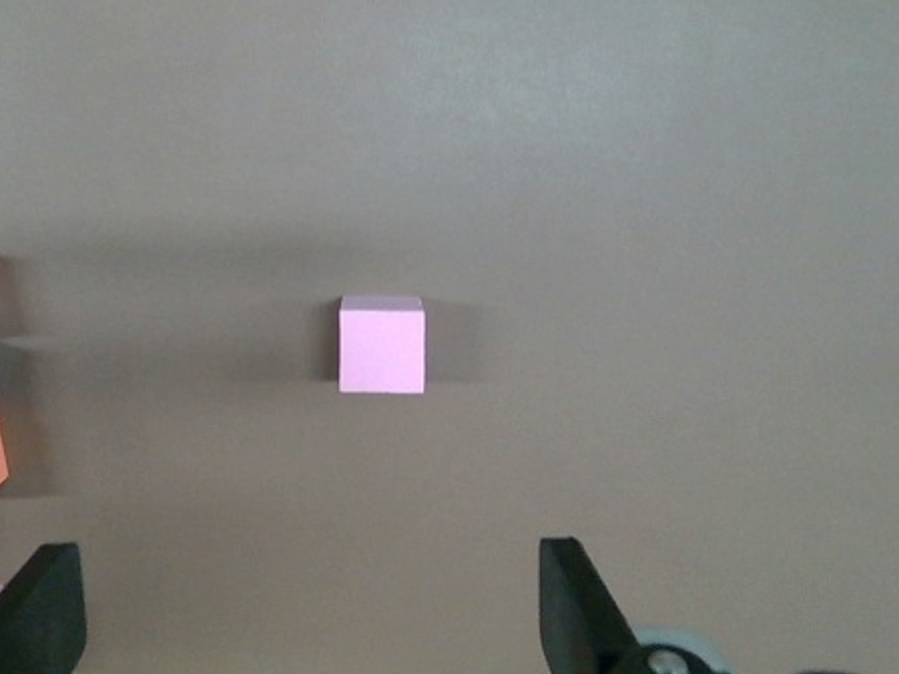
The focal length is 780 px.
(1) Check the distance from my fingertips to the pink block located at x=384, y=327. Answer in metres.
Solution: about 0.380m
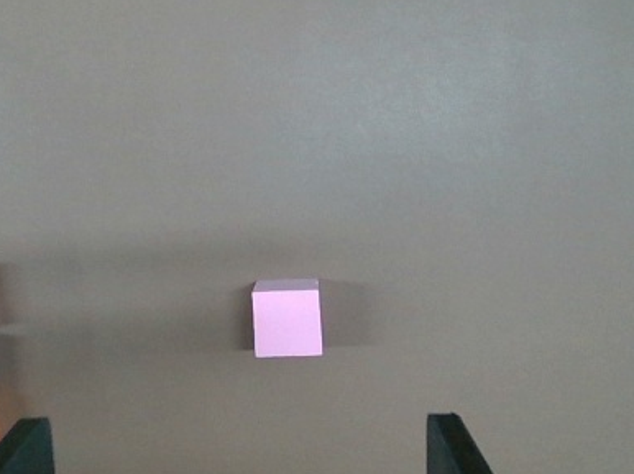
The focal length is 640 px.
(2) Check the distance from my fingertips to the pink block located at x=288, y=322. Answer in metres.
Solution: about 0.404m
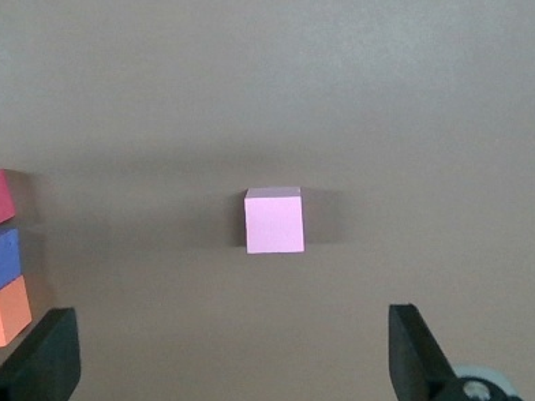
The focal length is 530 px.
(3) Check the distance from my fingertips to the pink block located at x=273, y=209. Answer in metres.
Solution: about 0.392m
